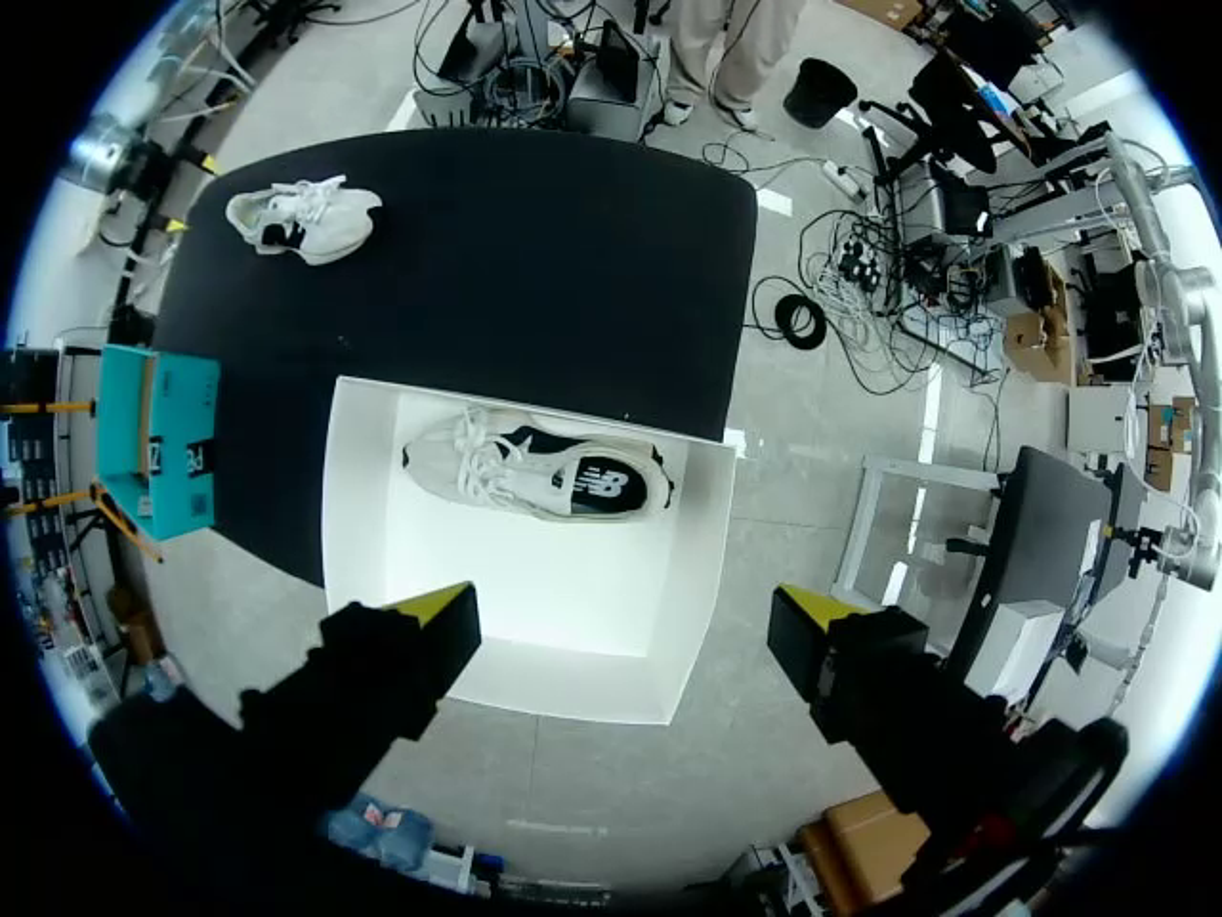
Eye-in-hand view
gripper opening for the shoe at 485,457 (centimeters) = 8
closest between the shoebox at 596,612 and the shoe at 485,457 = shoe
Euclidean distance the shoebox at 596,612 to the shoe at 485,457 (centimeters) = 24
